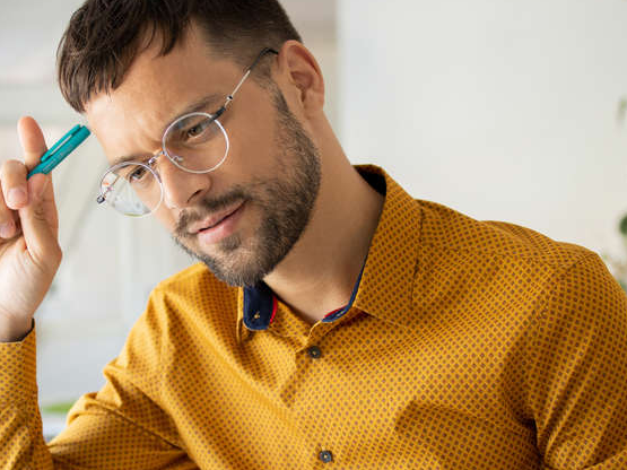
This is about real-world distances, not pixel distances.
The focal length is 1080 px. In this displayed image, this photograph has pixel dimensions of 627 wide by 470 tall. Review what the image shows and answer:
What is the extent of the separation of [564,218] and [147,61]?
257 centimetres

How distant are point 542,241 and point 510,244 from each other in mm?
47

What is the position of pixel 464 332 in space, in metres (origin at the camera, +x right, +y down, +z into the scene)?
(0.18, 0.11, 1.27)

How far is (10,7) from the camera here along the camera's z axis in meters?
5.37

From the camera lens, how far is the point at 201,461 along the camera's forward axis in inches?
58.0

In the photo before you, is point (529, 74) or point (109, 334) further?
point (109, 334)

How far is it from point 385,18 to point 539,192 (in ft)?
4.62

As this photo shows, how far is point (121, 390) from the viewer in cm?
153

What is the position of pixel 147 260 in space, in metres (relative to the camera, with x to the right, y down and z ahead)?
(-1.04, 0.16, 6.76)

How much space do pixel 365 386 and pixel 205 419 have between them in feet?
0.91

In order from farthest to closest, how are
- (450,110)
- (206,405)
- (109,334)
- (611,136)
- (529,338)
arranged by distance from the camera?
(109,334) > (450,110) > (611,136) > (206,405) > (529,338)

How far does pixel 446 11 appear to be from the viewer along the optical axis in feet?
14.5

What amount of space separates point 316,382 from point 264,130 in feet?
1.08

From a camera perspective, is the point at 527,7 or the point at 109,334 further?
the point at 109,334

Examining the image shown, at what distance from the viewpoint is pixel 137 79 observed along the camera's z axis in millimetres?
1353

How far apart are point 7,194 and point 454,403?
24.1 inches

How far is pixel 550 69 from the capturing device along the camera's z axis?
3.75 m

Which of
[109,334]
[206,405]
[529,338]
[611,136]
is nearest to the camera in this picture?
[529,338]

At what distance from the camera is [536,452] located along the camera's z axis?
1.27m

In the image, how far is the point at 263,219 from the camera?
136 centimetres

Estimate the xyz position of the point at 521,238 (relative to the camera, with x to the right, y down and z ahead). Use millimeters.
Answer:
(255, 6, 1348)

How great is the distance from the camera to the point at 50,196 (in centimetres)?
141

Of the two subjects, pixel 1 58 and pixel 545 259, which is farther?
pixel 1 58
